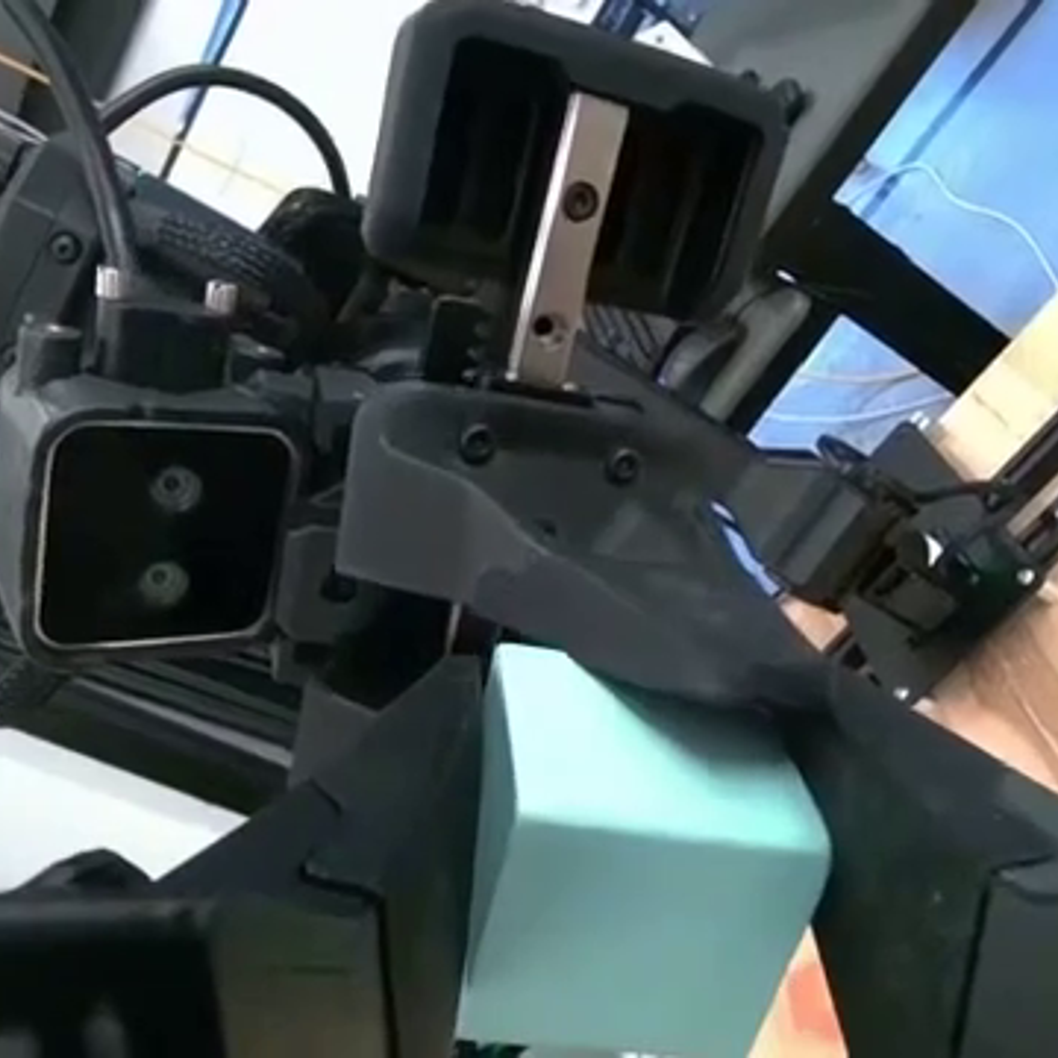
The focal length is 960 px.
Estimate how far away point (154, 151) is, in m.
2.86
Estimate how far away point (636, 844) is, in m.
0.08
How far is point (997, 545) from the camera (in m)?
0.59
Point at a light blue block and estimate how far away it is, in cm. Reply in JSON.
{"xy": [653, 853], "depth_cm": 8.2}
